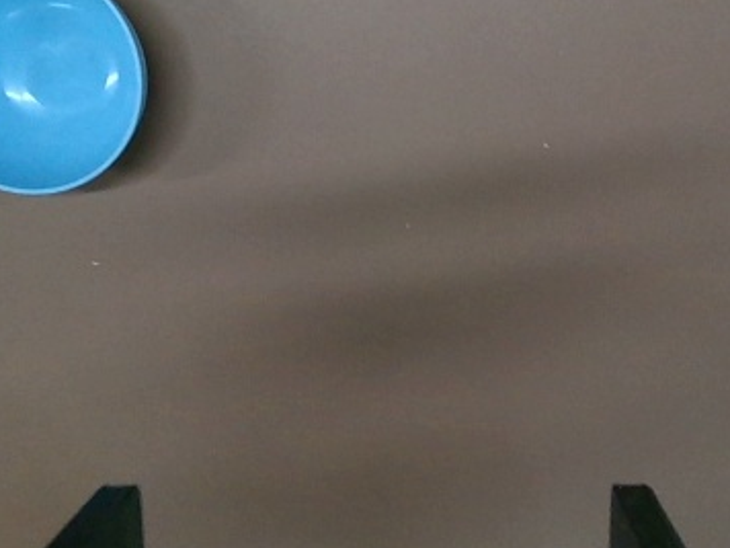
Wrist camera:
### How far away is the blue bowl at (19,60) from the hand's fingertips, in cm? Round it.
42

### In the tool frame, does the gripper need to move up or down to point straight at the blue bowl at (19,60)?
up

